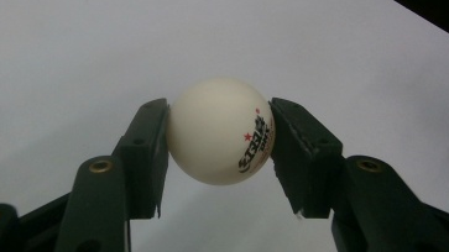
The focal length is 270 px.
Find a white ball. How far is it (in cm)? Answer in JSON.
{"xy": [220, 125], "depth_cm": 7.1}
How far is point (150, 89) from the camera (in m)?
0.24
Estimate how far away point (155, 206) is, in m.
0.08
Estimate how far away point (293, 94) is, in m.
0.26
